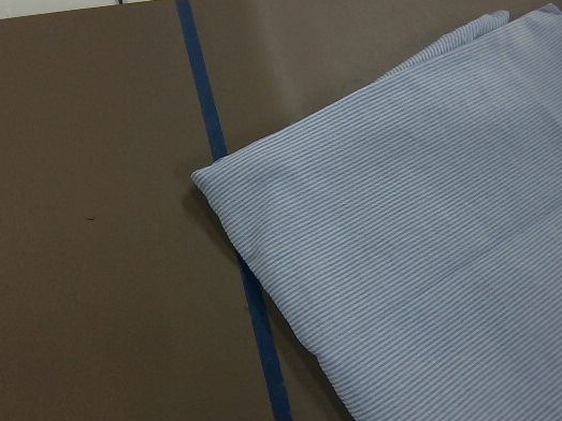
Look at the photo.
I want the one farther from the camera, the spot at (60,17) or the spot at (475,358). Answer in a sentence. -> As for the spot at (60,17) and the spot at (475,358), the farther away is the spot at (60,17).
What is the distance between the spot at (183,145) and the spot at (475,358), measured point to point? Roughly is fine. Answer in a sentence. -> Going straight from the spot at (183,145) to the spot at (475,358) covers 23 centimeters.
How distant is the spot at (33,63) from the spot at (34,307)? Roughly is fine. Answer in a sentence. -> In the real scene, the spot at (34,307) and the spot at (33,63) are separated by 17 centimeters, point to point.
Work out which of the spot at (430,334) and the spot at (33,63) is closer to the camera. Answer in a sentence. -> Of the spot at (430,334) and the spot at (33,63), nearest the camera position is the spot at (430,334).
